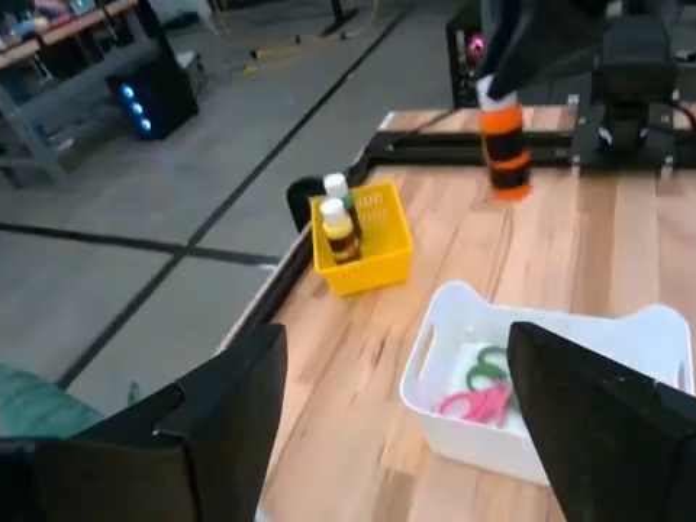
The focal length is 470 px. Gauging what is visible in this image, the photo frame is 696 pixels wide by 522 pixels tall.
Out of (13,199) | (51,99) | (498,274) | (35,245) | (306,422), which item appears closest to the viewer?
(306,422)

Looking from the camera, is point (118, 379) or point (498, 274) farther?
point (118, 379)

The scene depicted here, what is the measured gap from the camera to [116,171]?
3243 millimetres

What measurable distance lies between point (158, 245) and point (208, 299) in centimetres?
61.4

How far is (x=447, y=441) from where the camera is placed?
14.28 inches

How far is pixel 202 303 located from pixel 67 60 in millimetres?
2374

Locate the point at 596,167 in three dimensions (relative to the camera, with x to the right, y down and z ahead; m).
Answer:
(0.335, -0.126, 0.620)

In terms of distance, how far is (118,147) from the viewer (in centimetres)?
359.4

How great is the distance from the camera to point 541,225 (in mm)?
576

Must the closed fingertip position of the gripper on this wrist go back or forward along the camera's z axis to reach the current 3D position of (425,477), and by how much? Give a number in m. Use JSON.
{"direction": "forward", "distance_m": 0.274}

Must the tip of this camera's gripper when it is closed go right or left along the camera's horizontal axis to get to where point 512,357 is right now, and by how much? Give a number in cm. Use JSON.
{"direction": "right", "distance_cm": 2.3}

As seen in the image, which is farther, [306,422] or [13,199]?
[13,199]

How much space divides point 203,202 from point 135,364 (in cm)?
110.7

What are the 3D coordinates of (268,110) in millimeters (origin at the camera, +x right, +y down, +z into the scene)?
(-566, -1077, 3397)

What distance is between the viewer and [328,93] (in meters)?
3.38

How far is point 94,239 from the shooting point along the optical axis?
8.595 feet

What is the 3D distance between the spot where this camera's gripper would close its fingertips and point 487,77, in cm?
30.8

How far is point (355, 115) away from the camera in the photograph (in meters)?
3.00

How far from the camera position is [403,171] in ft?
2.46

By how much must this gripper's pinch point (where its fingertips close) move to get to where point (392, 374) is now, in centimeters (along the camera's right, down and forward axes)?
(3.1, 9.4, 36.0)

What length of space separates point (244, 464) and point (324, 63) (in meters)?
4.13

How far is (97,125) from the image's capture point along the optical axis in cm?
363.3

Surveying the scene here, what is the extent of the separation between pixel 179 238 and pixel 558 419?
250.6 cm

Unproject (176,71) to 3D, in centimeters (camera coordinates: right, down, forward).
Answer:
(-128.7, -141.9, 355.9)

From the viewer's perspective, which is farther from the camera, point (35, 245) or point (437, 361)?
point (35, 245)

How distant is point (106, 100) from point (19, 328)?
6.873 ft

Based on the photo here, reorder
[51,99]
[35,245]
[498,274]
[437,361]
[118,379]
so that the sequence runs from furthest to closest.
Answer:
[51,99] > [35,245] > [118,379] > [498,274] > [437,361]
